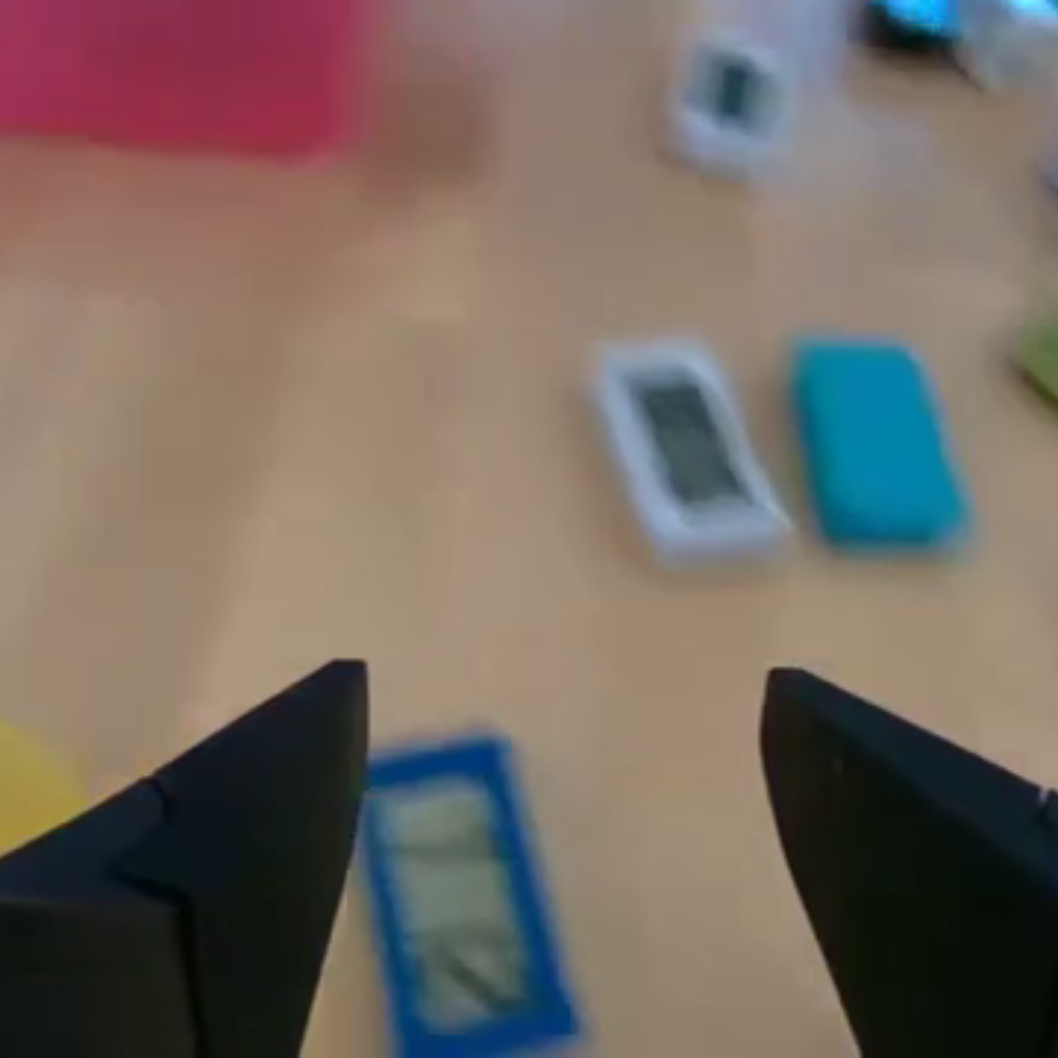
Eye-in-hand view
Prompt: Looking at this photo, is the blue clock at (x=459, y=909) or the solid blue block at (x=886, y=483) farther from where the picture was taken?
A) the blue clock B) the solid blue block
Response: B)

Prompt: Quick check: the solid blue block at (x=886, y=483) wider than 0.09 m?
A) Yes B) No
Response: B)

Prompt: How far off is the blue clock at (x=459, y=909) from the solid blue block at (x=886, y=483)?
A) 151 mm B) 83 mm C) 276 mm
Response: A)

